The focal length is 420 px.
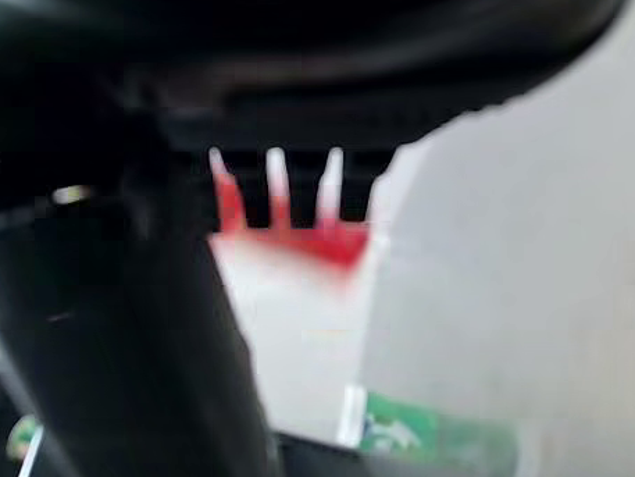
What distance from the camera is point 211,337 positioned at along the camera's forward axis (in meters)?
0.060

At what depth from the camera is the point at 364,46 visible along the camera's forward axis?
0.047 meters

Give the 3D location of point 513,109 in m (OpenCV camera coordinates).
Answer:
(0.186, -0.124, 0.408)

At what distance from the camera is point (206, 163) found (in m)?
0.138

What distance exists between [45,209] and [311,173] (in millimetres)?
124

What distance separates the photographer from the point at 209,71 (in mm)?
49

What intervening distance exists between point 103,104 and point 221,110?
0.047ft

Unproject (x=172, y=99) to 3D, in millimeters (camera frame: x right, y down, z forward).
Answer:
(-18, -18, 52)

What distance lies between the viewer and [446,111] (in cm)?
6.0

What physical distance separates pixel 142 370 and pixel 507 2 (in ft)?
0.204

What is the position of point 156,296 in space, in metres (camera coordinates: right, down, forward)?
(-0.021, 0.008, 0.054)

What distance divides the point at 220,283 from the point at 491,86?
4.7 cm

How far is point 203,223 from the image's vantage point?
2.31 inches

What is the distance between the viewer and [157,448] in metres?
0.060

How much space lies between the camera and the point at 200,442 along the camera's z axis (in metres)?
0.061

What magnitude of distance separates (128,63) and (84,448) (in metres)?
0.052

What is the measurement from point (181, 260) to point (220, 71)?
2.4cm

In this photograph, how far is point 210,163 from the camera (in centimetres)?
14.2
